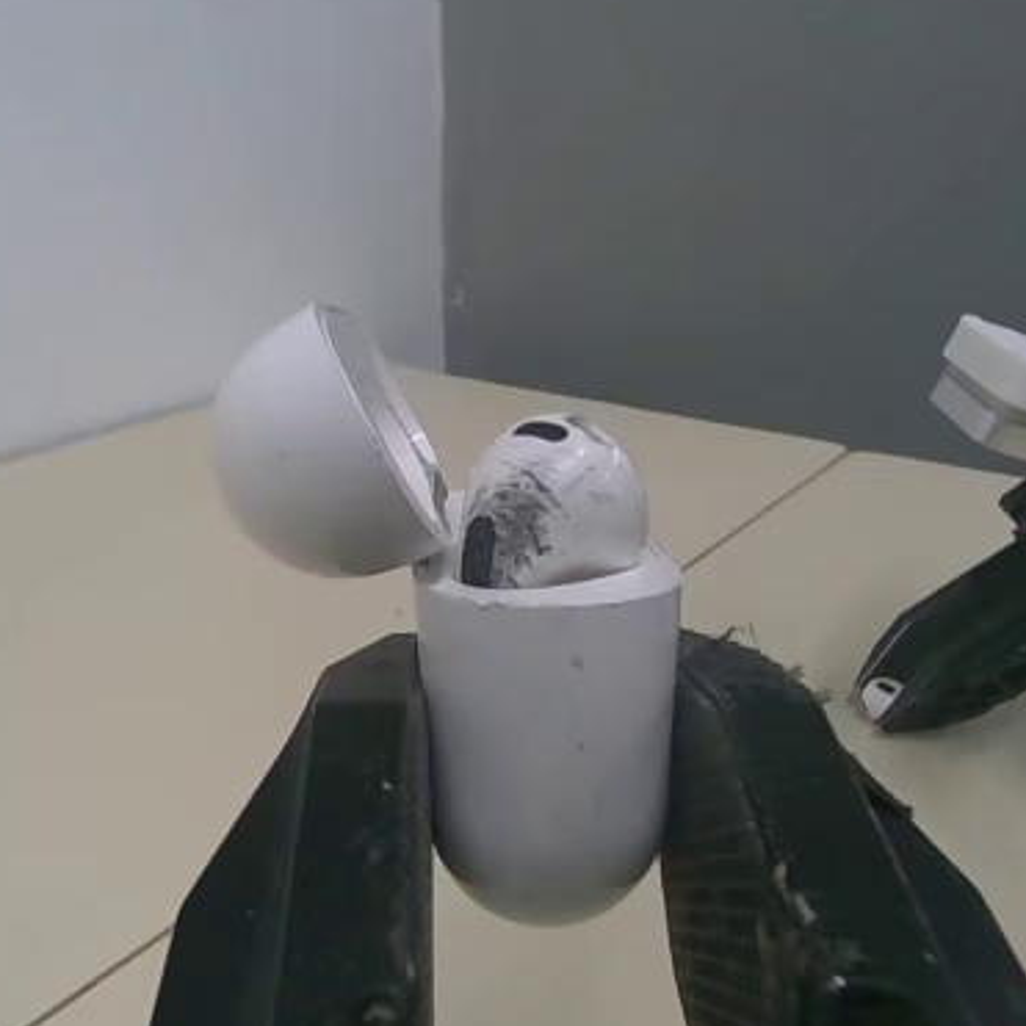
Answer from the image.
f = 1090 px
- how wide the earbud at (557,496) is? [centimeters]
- 1.3 centimeters.
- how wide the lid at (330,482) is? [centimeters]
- 1.5 centimeters.
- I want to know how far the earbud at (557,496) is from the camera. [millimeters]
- 76 millimeters.
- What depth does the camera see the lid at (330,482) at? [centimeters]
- 7.5 centimeters.
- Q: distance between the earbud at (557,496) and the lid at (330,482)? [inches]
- 0.6 inches.
